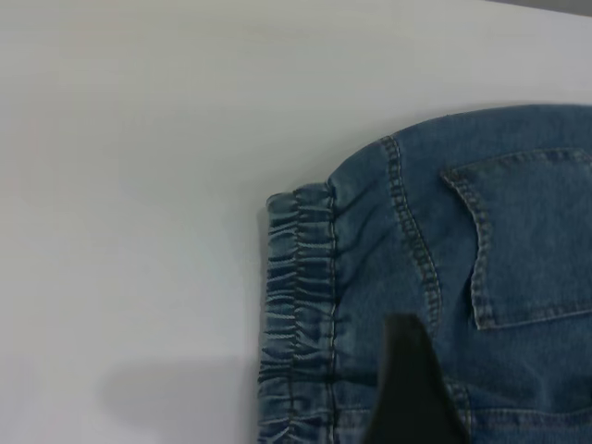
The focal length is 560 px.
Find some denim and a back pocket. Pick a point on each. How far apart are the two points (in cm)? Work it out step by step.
Denim: at (453, 224), depth ≈ 36.6 cm
Back pocket: at (527, 199), depth ≈ 38.8 cm
Gap in the image plane ≈ 5.8 cm
Depth gap = 38.8 - 36.6 = 2.2 cm
Distance = √(gap in the image plane² + depth gap²) = √(5.8² + 2.2²) = 6.2 cm
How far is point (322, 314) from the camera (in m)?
0.330
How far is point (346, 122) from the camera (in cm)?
39.6
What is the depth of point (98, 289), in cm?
33.2
